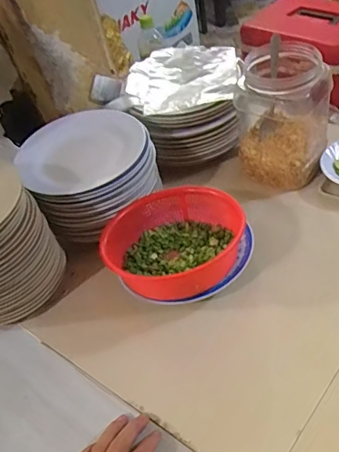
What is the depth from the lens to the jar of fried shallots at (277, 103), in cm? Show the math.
Opposite edges: (289, 42), (273, 189)
True span parallel to the image plane: about 23.2 cm
Span in pixels = sqrt((289 - 273)^2 + (189 - 42)^2) = 148 px
Focal length: about 460 px
Distance from the camera = focal length * true span / span in pixels = 460 * 23.2 / 148 = 72.1 cm
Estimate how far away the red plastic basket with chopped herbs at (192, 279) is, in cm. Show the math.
Opposite edges: (99, 243), (239, 242)
True span parallel to the image plane: about 19.7 cm
Span in pixels = sqrt((239 - 99)^2 + (243 - 242)^2) = 140 px
Distance from the camera = focal length * true span / span in pixels = 460 * 19.7 / 140 = 64.7 cm
